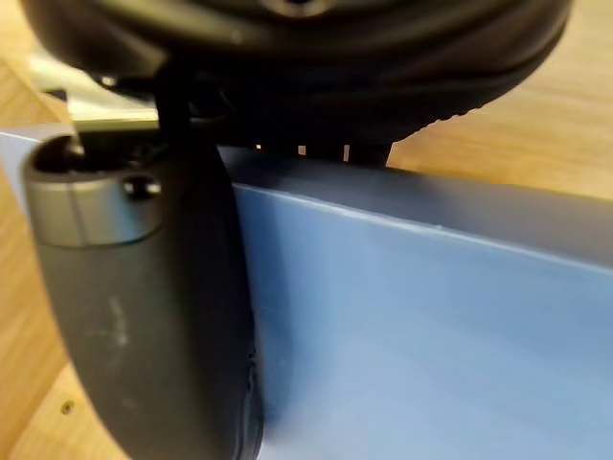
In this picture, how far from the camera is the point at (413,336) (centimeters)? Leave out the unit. 8.2
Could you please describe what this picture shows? It is a close-up of black gripper parts beside a smooth blue object with a straight edge, with a light wooden surface in the background.
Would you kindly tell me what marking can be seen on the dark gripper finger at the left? There is a faint, pale scuff or smudge on its dark surface.
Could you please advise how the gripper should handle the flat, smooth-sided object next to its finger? Please close the fingers gently on its opposite flat faces and keep it steady so that it doesn't slip or tip.
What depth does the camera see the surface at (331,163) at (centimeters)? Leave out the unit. 9.0
